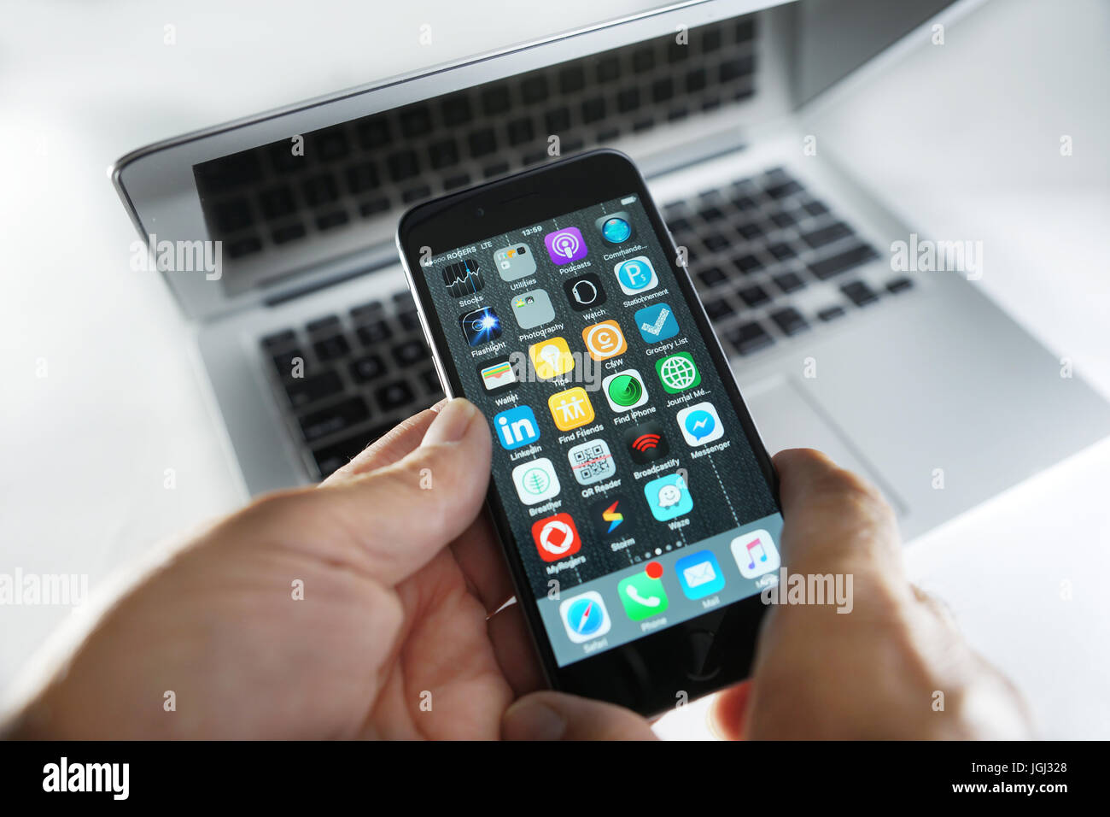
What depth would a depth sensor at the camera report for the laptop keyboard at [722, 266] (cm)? 40.7
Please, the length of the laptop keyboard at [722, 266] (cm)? 23.0
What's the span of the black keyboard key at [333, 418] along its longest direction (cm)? 2.5
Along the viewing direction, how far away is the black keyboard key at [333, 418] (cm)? 36.9
